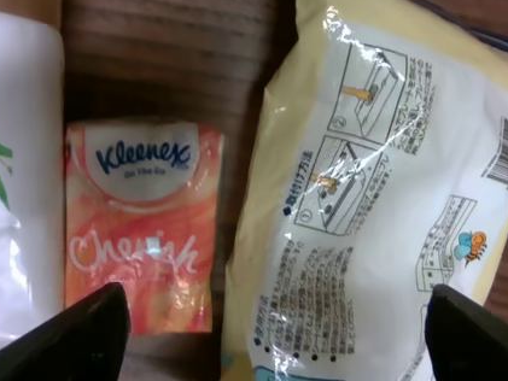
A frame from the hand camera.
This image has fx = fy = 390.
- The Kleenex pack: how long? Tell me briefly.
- close to 2.9 inches
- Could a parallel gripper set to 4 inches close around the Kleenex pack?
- Yes.
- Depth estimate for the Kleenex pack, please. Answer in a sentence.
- The Kleenex pack sits about 5.0 inches away.
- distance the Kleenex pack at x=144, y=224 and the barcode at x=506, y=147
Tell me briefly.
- ~5.4 inches
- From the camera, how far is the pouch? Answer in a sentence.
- The pouch sits about 5.2 inches away.
